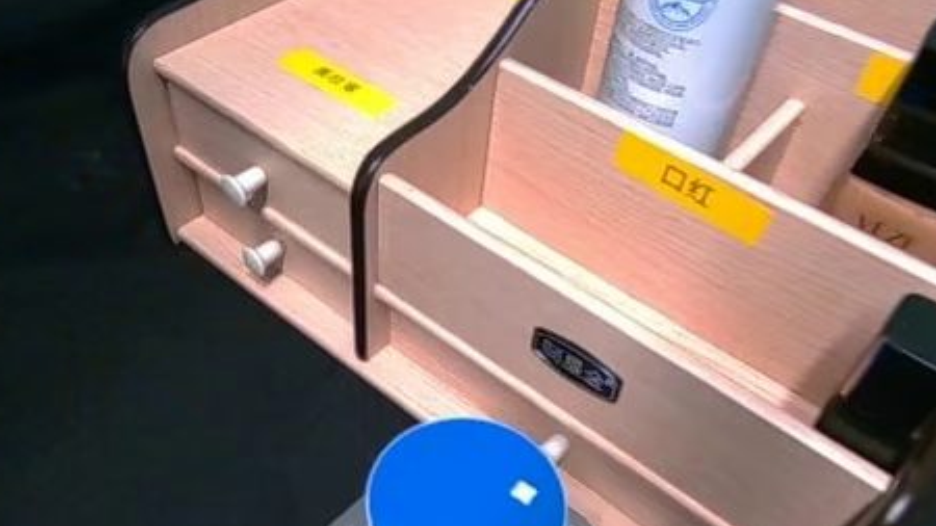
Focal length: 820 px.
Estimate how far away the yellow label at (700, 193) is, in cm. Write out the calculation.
Physical size ≈ 5.0 cm
Opposite edges: (616, 144), (763, 230)
Size in pixels = √((763 - 616)² + (230 - 144)²) = 170 px
Distance from the camera = focal length · physical size / size in pixels = 820 · 5.0 / 170 = 24.1 cm
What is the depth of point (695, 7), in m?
0.220
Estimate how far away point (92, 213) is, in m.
0.359
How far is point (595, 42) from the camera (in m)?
0.303
